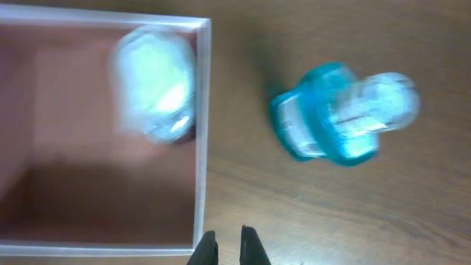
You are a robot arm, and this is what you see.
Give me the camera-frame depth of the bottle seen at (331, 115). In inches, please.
7.0 in.

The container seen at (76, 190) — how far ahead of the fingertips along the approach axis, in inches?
7.1 in.

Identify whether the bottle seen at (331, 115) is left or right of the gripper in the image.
Right.

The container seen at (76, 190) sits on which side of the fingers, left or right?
Left.

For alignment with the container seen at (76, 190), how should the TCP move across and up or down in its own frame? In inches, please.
Left 6.4 in; down 3.9 in.

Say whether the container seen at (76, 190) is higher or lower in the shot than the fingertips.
Higher.

